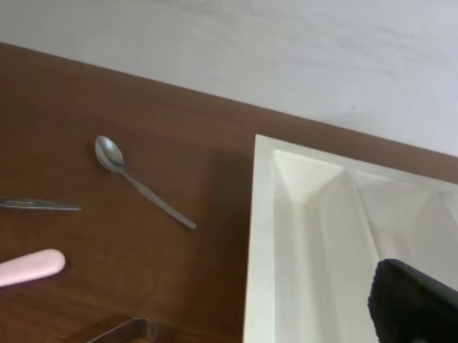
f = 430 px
Q: Are the gripper fingertips closer than 16 cm to the steel spoon seen at (110, 156)? Answer yes or no.
A: no
